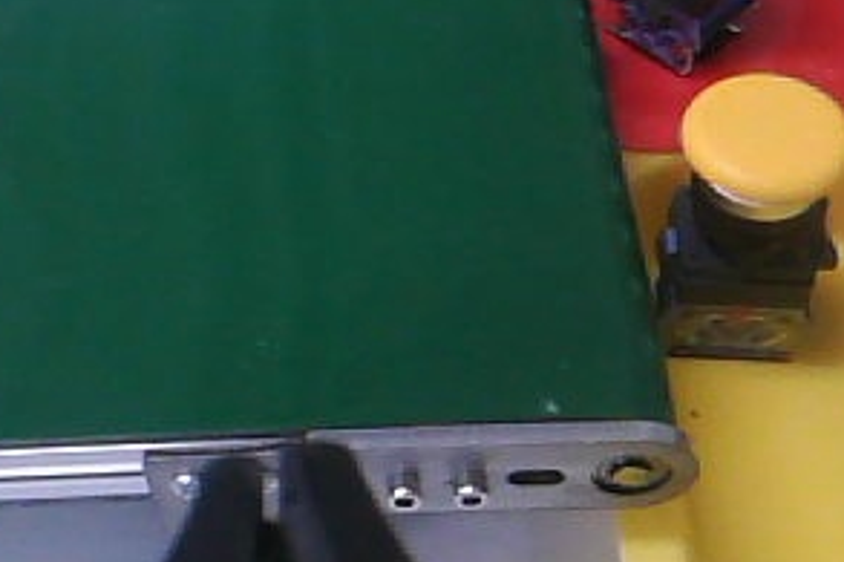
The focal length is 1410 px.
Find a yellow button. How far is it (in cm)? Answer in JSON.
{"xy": [770, 136], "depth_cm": 32.3}
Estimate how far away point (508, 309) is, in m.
0.309
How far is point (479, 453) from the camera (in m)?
0.289
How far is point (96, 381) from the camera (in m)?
0.307
